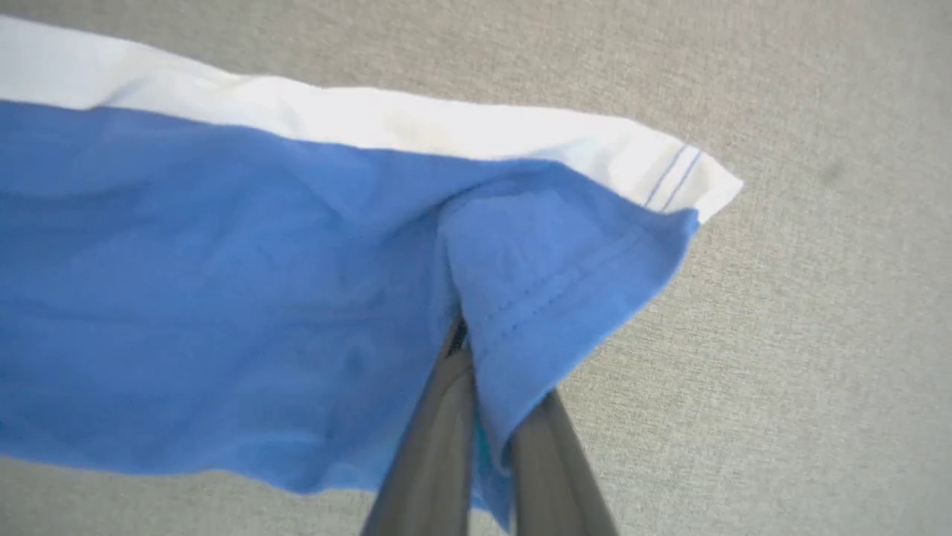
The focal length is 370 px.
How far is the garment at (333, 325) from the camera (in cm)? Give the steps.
True span ≈ 15.9 cm
Edge pixels: (306, 493), (373, 89)
Span in pixels = √((373 − 306)² + (493 − 89)²) = 410 px
Depth = focal length × true span / span in pixels = 370 × 15.9 / 410 = 14.3 cm
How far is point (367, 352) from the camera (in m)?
0.14
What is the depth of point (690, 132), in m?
0.16
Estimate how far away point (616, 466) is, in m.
0.16
